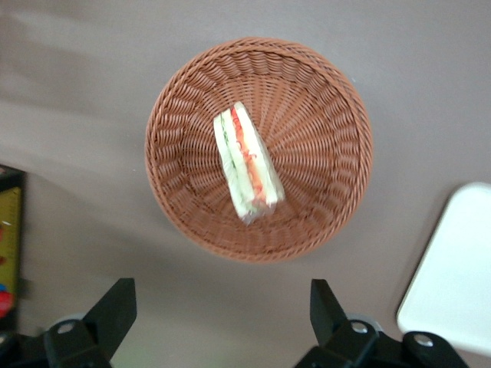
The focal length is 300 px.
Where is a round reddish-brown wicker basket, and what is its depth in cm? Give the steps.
Pixel: (322, 92)
Opposite edges: (179, 70), (338, 229)
Apparent size = √((338 − 179)² + (229 − 70)²) = 225 px
Actual size ≈ 28.6 cm
Depth = focal length × actual size / apparent size = 300 × 28.6 / 225 = 38.1 cm
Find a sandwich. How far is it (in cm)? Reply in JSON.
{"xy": [247, 165], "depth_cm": 33.9}
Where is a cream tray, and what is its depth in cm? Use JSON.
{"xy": [456, 268], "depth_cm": 46.3}
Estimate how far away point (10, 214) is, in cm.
46.2
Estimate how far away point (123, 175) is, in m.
0.461
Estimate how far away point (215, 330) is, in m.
0.530
